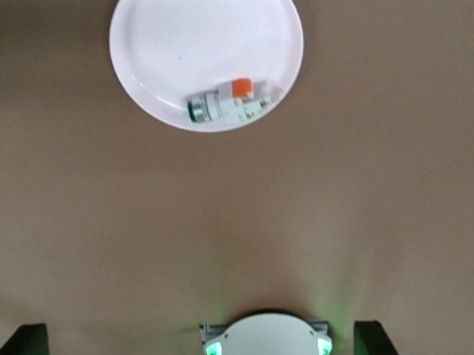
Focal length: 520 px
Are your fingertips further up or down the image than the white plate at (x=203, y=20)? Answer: down
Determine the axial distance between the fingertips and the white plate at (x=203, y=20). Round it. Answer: roughly 35 cm
